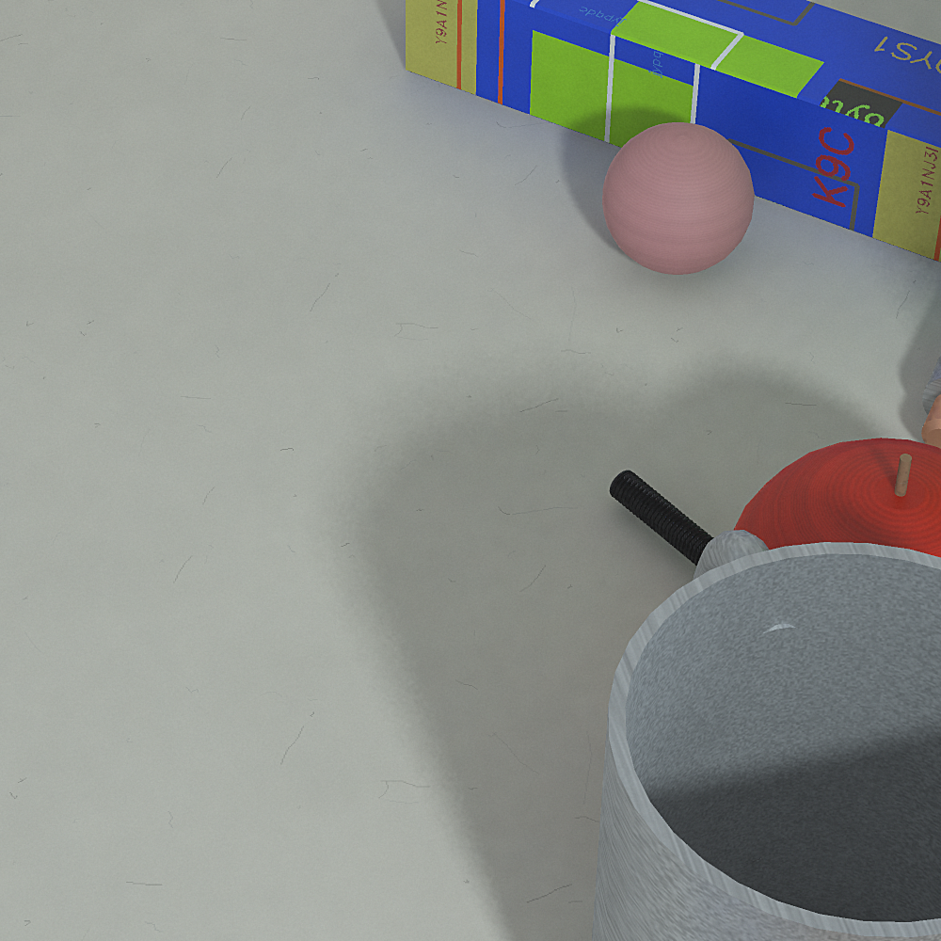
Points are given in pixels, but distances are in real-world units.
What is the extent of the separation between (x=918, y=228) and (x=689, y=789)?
9.73 inches

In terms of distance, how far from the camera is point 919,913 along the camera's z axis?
0.590 metres

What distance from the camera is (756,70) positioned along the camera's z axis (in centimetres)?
76.1

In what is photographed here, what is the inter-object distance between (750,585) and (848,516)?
81 mm

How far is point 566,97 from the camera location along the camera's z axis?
796mm

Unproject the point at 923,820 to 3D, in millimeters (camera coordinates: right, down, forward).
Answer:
(91, 70, 572)

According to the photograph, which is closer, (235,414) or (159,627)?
(159,627)

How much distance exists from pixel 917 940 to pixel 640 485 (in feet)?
0.776

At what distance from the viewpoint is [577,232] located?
0.772 metres

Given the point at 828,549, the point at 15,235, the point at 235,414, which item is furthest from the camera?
the point at 15,235

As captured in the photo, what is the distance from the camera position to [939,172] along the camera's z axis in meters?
0.745

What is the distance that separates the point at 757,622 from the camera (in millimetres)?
537

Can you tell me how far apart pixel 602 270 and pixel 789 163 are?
5.9 cm

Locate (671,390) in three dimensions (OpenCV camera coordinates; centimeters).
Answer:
(5.1, -2.0, 72.7)

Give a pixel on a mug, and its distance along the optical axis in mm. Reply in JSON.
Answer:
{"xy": [778, 752], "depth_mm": 566}

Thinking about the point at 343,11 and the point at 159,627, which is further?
the point at 343,11

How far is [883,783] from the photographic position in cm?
57.0

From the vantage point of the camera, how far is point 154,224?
77.2 cm
